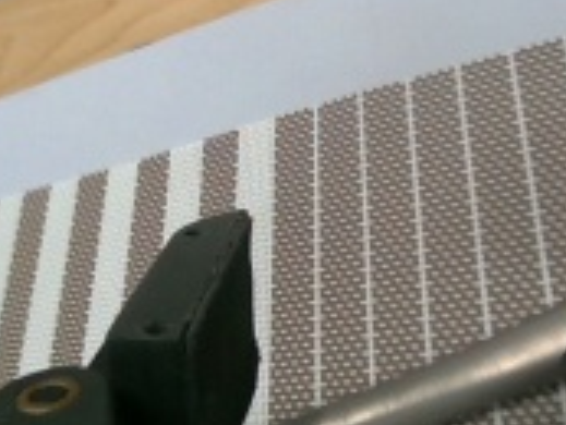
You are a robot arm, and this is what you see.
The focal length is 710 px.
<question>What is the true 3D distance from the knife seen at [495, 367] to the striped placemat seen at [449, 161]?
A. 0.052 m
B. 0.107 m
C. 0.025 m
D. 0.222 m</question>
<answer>A. 0.052 m</answer>
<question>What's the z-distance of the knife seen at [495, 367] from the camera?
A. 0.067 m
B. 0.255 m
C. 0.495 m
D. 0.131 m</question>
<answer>D. 0.131 m</answer>
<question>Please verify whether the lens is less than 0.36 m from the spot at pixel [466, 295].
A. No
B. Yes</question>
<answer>B. Yes</answer>
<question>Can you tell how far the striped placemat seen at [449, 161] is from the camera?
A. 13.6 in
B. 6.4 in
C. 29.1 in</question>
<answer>B. 6.4 in</answer>
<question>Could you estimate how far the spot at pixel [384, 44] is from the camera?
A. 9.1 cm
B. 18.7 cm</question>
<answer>B. 18.7 cm</answer>
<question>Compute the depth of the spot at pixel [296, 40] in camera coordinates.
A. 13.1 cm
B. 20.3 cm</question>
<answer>B. 20.3 cm</answer>
